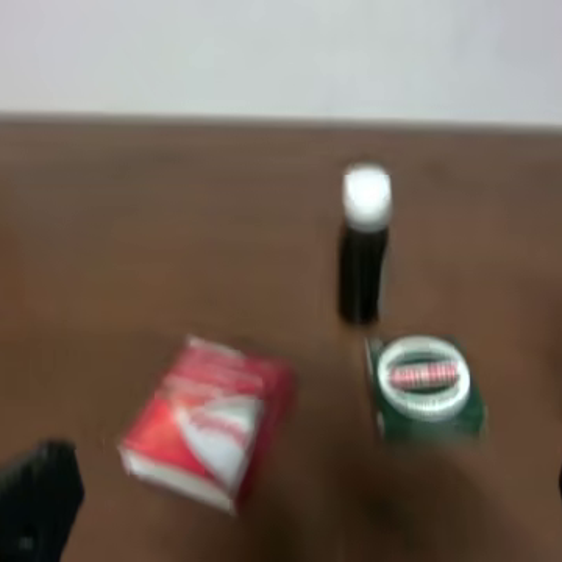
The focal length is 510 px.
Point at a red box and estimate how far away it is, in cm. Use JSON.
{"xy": [208, 422], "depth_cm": 28.3}
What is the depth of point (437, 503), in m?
0.283
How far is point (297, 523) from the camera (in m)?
0.277
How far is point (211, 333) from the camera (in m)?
0.380
